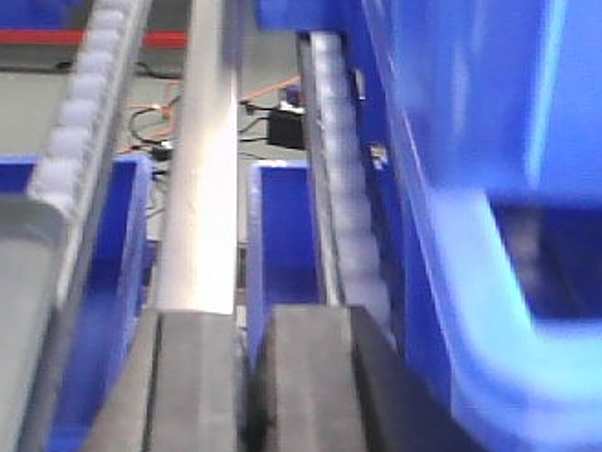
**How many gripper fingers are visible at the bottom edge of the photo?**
Two fingers

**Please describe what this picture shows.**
The picture shows a gripper's dark fingers in front of a rack with metal rails and rows of pale rollers, with blue plastic bins around and below it and cables in the background.

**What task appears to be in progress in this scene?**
The gripper appears to be working at a roller rack that holds bins, although the exact task is not clear.

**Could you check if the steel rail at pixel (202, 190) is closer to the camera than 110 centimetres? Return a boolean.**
True

